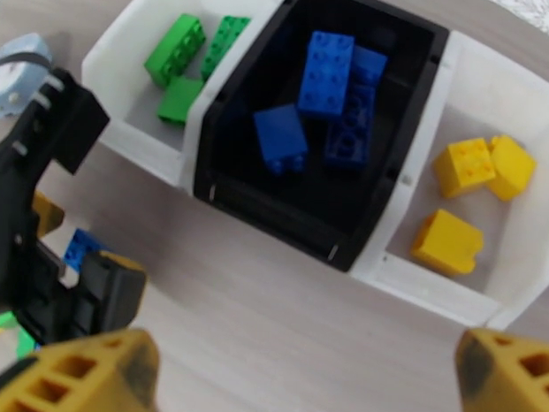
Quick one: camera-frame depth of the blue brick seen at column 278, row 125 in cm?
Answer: 26.2 centimetres
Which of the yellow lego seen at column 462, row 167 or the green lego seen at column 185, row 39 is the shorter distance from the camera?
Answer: the yellow lego
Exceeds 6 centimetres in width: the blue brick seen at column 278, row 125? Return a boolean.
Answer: false
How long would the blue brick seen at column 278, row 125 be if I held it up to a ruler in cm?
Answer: 4.6 centimetres
